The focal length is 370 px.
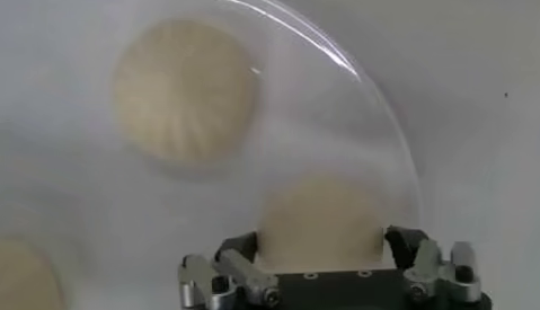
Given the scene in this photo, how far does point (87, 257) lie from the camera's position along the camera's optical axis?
22.7 centimetres

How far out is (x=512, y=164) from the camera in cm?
26.9

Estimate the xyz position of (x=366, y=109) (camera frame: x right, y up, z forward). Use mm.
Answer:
(65, 30, 243)

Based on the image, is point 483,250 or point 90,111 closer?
point 90,111

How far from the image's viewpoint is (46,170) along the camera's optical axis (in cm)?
22.5

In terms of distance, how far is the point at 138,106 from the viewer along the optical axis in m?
0.230

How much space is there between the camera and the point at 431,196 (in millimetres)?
258

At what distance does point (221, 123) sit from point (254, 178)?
0.133 feet

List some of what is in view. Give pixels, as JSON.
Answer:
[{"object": "bun", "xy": [320, 223]}]

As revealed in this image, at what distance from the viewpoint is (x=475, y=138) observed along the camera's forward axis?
10.49 inches

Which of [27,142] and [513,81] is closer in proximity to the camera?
[27,142]

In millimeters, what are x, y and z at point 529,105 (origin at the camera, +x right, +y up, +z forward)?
(206, 39, 275)

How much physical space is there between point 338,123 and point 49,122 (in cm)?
17.3

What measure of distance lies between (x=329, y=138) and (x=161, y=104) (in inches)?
4.22

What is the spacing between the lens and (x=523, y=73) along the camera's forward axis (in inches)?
10.85

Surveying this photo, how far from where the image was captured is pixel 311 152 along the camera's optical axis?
24.5cm

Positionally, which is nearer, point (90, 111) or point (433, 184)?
point (90, 111)

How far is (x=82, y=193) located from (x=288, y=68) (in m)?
0.145
